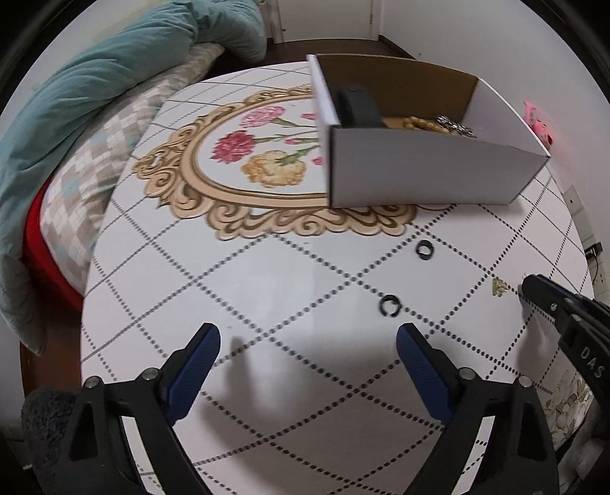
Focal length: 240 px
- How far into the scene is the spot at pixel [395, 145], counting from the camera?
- About 109 mm from the camera.
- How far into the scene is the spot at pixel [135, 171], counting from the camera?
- About 206 mm from the camera.
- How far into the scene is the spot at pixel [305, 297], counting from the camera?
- About 143 mm from the camera.
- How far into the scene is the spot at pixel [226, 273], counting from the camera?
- About 152 mm from the camera.
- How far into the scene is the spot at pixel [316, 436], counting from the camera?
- About 110 mm from the camera.
